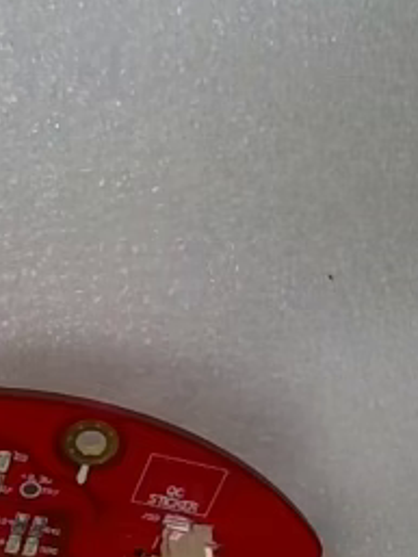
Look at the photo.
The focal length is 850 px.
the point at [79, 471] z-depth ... 9.4 cm
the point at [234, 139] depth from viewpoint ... 10.3 cm
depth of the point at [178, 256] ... 10.6 cm
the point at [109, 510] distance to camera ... 9.7 cm
